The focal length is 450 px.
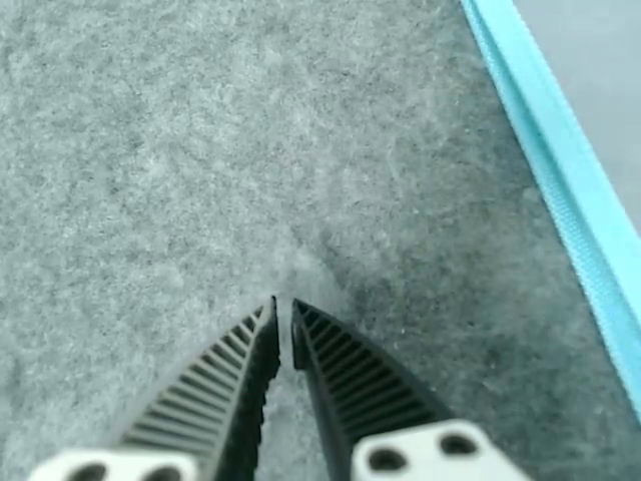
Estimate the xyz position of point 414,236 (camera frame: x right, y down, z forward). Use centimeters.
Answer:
(3.3, -0.2, 15.9)

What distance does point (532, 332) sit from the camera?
0.14 metres

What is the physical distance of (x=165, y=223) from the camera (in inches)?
7.01

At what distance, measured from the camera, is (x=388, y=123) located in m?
0.17

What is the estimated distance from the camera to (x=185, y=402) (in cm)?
9.2

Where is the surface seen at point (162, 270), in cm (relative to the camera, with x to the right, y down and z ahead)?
(-6.0, 1.0, 17.4)

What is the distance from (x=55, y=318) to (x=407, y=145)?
5.92 inches

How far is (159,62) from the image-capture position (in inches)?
7.79

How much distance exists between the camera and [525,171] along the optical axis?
0.514 feet

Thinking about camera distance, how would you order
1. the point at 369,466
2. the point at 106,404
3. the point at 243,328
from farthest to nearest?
the point at 106,404, the point at 243,328, the point at 369,466

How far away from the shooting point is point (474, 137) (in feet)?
0.54

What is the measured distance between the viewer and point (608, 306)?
13.8 centimetres

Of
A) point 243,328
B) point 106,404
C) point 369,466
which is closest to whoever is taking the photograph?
point 369,466

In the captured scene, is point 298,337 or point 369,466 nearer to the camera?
point 369,466

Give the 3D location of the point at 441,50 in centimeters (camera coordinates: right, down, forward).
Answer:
(4.7, -7.4, 17.4)

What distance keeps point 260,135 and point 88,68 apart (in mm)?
92

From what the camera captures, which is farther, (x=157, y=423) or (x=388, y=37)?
(x=388, y=37)

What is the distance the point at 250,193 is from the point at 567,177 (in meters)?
0.11

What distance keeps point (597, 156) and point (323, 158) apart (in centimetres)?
9.2

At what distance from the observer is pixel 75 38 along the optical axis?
211mm

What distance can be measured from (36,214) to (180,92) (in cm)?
7.9

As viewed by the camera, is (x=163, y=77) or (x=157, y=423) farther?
(x=163, y=77)

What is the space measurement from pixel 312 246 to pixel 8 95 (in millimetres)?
163
